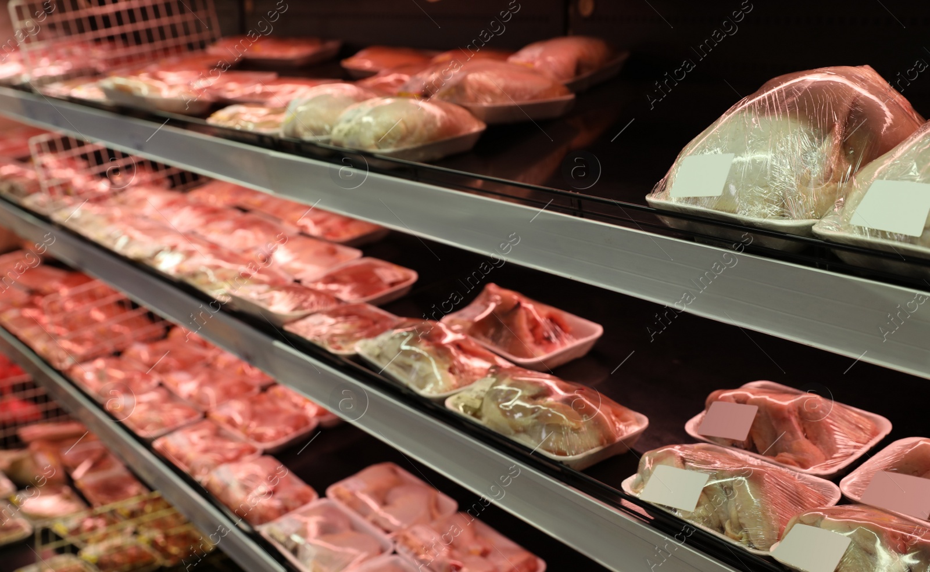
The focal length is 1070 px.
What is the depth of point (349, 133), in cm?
130.3
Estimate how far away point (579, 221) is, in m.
1.007
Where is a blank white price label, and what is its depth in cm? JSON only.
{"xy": [674, 488], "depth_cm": 102.9}
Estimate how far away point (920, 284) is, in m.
0.817
